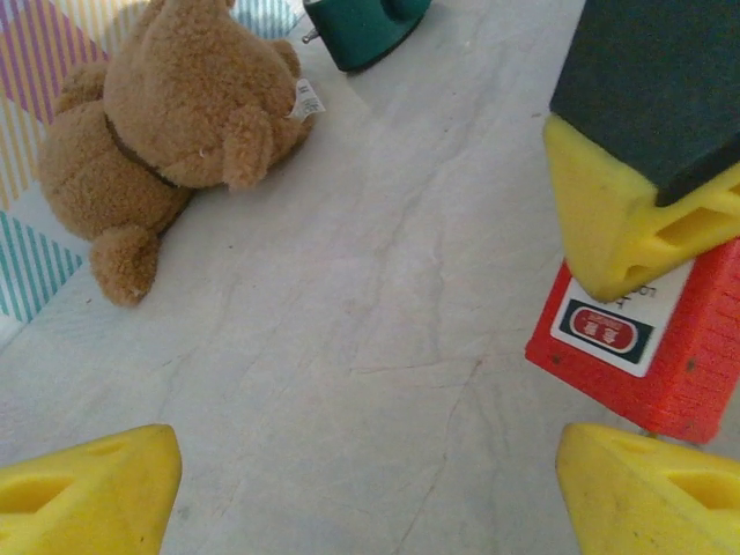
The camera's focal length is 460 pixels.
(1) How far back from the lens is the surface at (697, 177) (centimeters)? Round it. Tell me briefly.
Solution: The surface at (697, 177) is at a depth of 7 cm.
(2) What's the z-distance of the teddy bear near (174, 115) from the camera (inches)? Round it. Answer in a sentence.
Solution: The z-distance from the camera to the teddy bear near (174, 115) is 11 in.
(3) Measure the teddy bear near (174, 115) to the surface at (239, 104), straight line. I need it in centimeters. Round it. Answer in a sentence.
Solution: The surface at (239, 104) lies at a distance from the teddy bear near (174, 115) of about 4 cm.
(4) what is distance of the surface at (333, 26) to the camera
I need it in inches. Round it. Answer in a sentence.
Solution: From the lens, the surface at (333, 26) is about 12 in away.
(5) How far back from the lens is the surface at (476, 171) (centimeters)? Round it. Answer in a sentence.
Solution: From the viewpoint of this photo, the surface at (476, 171) is 22 cm away.
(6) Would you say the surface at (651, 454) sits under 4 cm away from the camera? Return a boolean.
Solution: False
